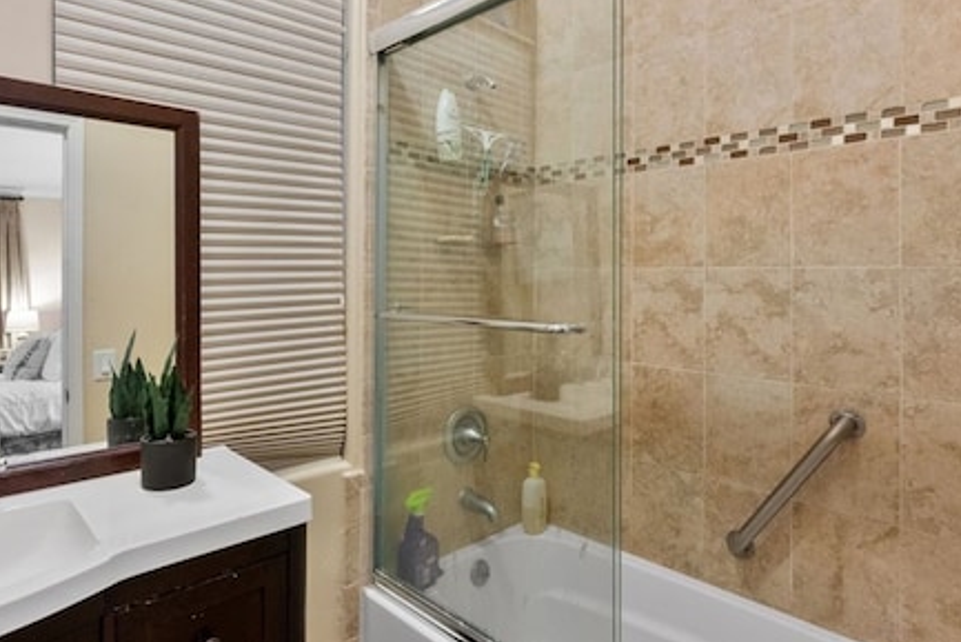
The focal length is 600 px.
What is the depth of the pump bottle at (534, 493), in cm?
156.0
